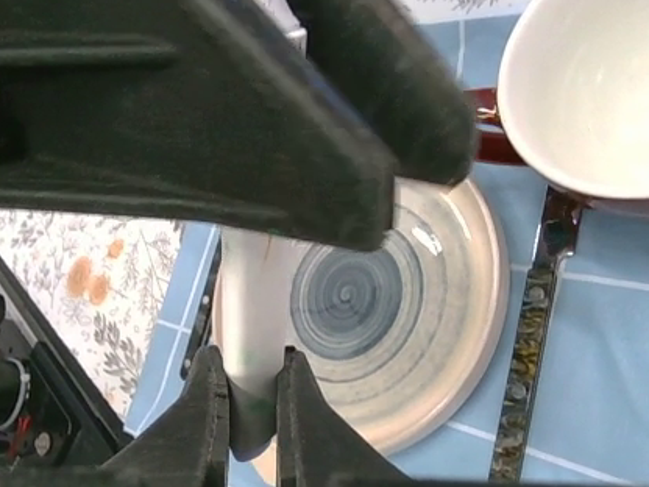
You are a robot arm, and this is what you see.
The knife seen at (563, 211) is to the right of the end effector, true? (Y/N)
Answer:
Y
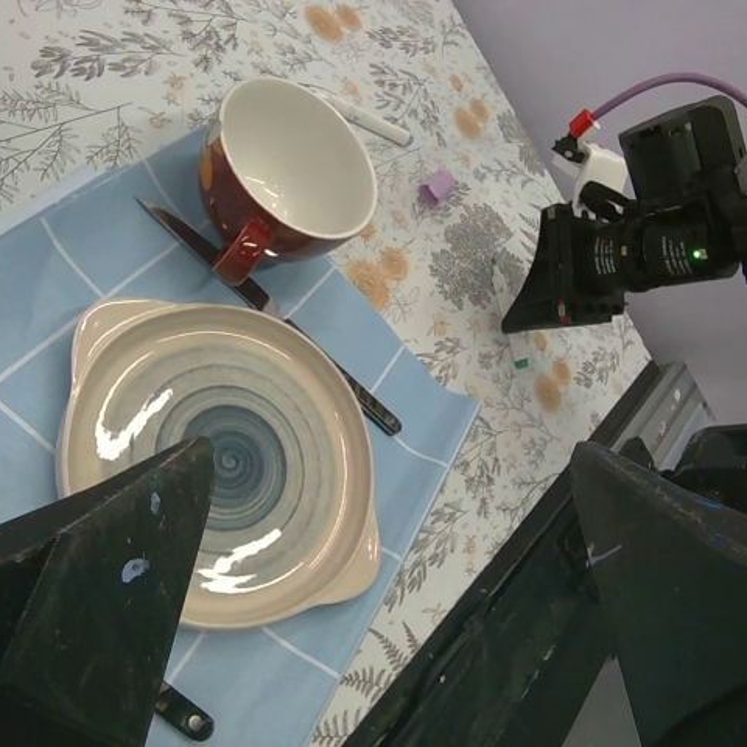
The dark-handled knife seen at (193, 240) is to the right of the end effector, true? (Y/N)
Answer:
N
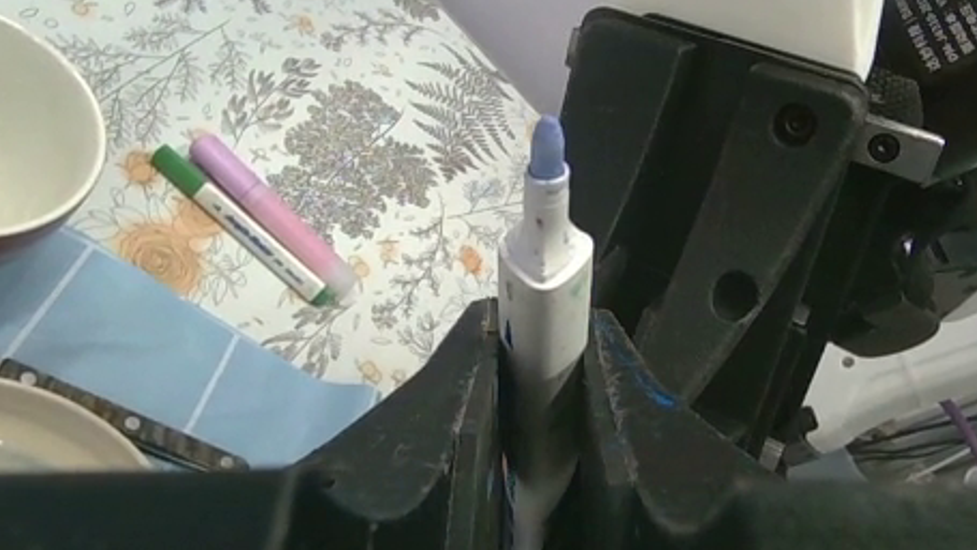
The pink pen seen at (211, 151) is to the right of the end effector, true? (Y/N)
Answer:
N
